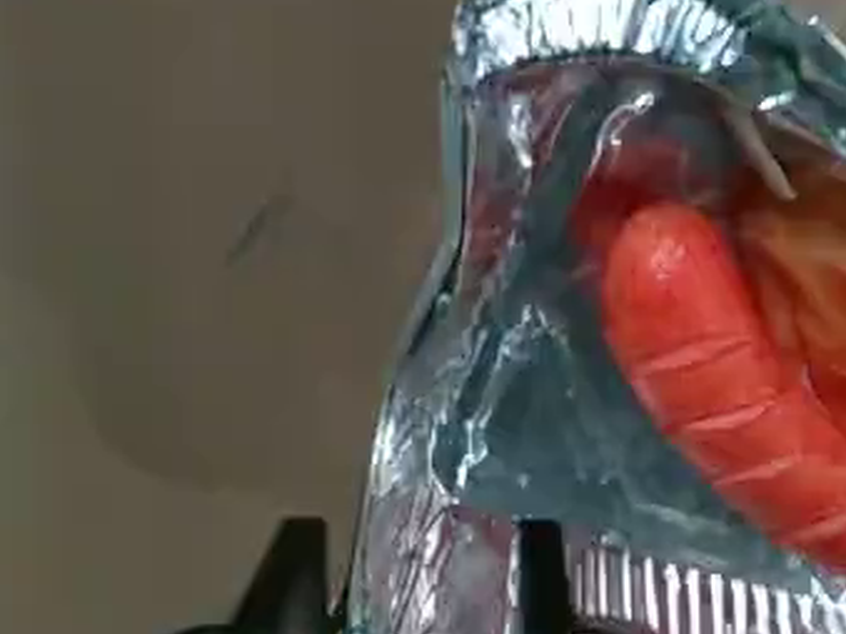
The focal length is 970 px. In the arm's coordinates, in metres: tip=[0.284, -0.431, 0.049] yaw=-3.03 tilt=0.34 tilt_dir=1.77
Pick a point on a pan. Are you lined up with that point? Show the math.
Pan: pixel (535, 370)
Spot straight below the gripper: (428, 494)
Gap right in the picture ≈ 0.020 m
Gap up in the picture ≈ 0.015 m
Picture right, in the arm's axes = (cos(yaw), sin(yaw)) = (cos(-3.03), sin(-3.03)) = (-0.994, -0.111)
Picture up, in the arm's axes = (-sin(yaw), cos(yaw)) = (0.111, -0.994)
Move = gap right × picture right + gap up × picture up = 0.020 × (-0.994, -0.111) + 0.015 × (0.111, -0.994) = (-0.018, -0.017) m
Target = tip + move = (0.284, -0.431) + (-0.018, -0.017) = (0.266, -0.448) m
Length of the move = √((-0.018)² + (-0.017)²) = 0.025 m
Lined up (within 0.02 m)? 0.025 ≥ 0.02, so no
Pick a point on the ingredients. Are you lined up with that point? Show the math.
Ingredients: pixel (797, 393)
Spot straight below the gripper: (428, 494)
Gap right in the picture ≈ 0.069 m
Gap up in the picture ≈ 0.011 m
Picture right, in the arm's axes = (cos(yaw), sin(yaw)) = (cos(-3.03), sin(-3.03)) = (-0.994, -0.111)
Picture up, in the arm's axes = (-sin(yaw), cos(yaw)) = (0.111, -0.994)
Move = gap right × picture right + gap up × picture up = 0.069 × (-0.994, -0.111) + 0.011 × (0.111, -0.994) = (-0.067, -0.019) m
Target = tip + move = (0.284, -0.431) + (-0.067, -0.019) = (0.217, -0.450) m
Length of the move = √((-0.067)² + (-0.019)²) = 0.070 m
Lined up (within 0.02 m)? 0.070 ≥ 0.02, so no
